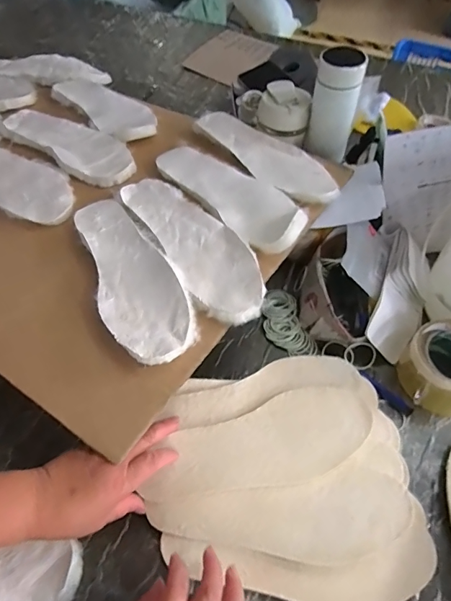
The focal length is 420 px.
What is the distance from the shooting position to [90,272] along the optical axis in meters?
0.501

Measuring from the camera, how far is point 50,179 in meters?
0.608

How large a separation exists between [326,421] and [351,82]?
44.4 cm

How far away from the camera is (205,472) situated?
441mm

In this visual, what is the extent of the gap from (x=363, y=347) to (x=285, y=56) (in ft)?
1.993

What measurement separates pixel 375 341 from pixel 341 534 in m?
0.225

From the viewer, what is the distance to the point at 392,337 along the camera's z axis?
1.790 ft

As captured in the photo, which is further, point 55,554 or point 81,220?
point 81,220

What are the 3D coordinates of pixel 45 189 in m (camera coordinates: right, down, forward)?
(-0.258, -0.158, 0.595)

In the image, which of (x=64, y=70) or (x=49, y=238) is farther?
(x=64, y=70)

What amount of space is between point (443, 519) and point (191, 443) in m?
0.288

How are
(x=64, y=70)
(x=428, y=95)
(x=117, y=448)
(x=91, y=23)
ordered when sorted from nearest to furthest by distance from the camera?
(x=117, y=448) → (x=64, y=70) → (x=428, y=95) → (x=91, y=23)

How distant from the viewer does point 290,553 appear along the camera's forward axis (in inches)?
16.19

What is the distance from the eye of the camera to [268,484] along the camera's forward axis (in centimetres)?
43.6

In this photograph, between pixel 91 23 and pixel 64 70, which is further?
pixel 91 23

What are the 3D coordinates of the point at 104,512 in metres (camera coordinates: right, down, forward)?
(-0.112, 0.196, 0.386)

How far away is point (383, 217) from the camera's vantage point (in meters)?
0.607

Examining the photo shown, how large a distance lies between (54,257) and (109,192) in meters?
0.141

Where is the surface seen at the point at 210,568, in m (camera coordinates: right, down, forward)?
(-0.013, 0.238, 0.371)

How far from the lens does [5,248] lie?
0.544 metres

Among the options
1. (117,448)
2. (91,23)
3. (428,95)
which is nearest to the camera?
(117,448)

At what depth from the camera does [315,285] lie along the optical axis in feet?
1.866

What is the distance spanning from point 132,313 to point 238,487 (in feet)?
0.712
